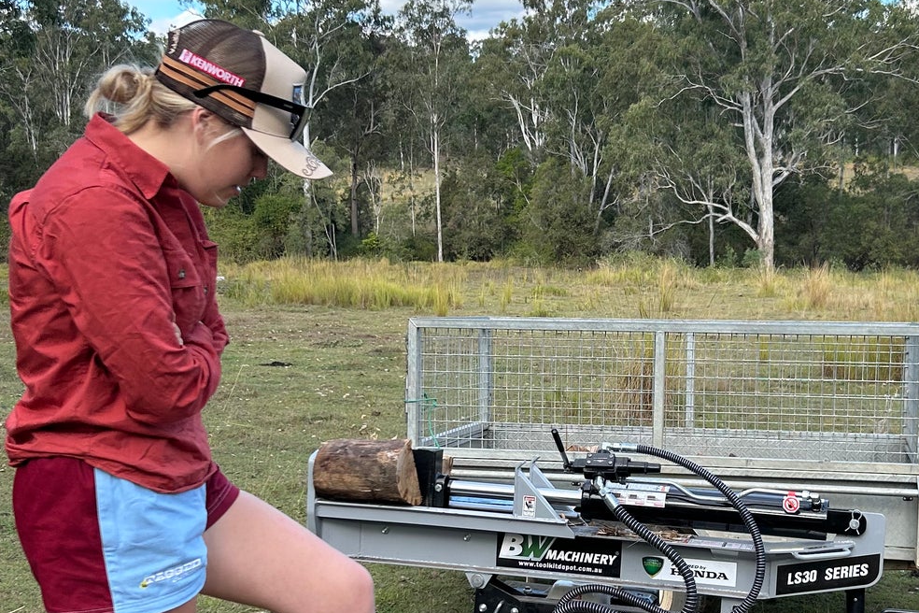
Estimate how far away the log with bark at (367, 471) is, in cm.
486.7
